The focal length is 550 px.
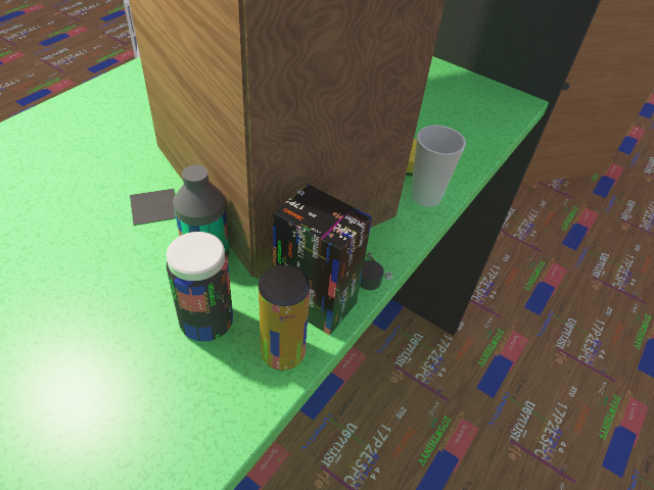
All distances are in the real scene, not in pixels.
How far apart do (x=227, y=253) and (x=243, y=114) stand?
0.822 feet

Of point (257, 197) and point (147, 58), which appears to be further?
point (147, 58)

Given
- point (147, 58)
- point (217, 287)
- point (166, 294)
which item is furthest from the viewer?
point (147, 58)

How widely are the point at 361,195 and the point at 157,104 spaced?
1.087ft

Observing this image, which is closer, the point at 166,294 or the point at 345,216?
the point at 345,216

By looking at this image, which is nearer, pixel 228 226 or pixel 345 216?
pixel 345 216

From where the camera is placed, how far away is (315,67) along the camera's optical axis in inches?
21.50

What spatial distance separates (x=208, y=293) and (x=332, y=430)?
3.216 ft

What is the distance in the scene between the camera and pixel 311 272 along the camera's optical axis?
0.61m

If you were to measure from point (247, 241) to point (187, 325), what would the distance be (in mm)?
127

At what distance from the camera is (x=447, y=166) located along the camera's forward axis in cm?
77.9

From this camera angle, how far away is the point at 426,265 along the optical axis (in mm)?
1569

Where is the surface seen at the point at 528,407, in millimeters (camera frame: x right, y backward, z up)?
(567, -1535, -458)

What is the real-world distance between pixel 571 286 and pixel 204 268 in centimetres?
160.8

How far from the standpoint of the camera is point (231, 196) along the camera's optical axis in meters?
0.67

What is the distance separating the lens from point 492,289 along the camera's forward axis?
1.82m

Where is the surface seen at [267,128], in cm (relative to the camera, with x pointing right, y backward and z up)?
(-6.2, -56.2, 12.0)

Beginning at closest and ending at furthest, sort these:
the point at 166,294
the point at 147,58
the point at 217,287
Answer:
1. the point at 217,287
2. the point at 166,294
3. the point at 147,58

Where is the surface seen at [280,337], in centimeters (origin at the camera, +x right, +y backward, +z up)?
(-5.0, -58.2, -9.9)

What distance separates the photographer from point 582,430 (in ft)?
4.92

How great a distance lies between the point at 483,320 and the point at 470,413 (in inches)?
13.14

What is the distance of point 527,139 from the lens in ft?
3.78

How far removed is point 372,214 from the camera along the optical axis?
2.578 feet
